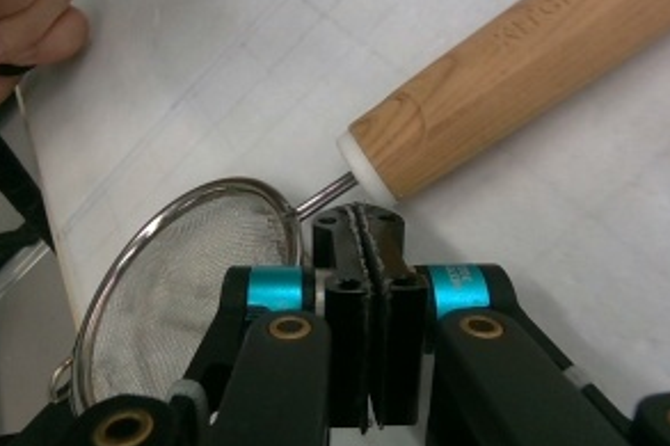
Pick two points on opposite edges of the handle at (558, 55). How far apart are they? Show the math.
True size ≈ 2.2 cm
Edge pixels: (520, 0), (581, 89)
Apparent size = √((581 - 520)² + (89 - 0)²) = 108 px
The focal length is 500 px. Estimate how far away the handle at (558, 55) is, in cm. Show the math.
Depth = focal length · true size / apparent size = 500 · 2.2 / 108 = 10.2 cm
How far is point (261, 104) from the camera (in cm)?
15.3
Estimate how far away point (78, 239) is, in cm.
17.9
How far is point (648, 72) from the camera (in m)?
0.096
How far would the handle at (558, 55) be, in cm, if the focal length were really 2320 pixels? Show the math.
Depth = focal length · true size / apparent size = 2320 · 2.2 / 108 = 47.3 cm
